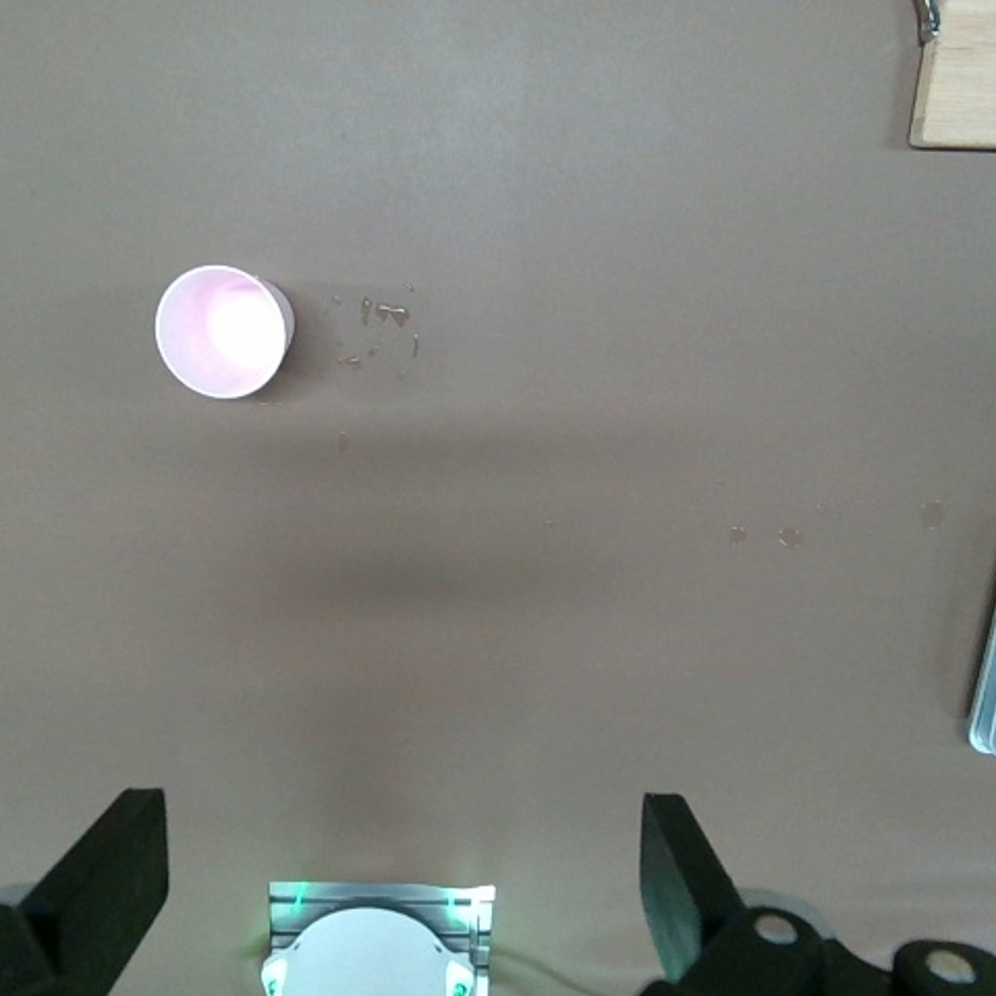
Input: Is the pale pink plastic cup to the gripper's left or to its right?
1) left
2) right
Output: 1)
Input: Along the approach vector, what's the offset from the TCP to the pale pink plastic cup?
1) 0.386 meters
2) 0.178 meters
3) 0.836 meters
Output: 1)
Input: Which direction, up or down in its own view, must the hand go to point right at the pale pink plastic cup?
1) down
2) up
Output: 2)
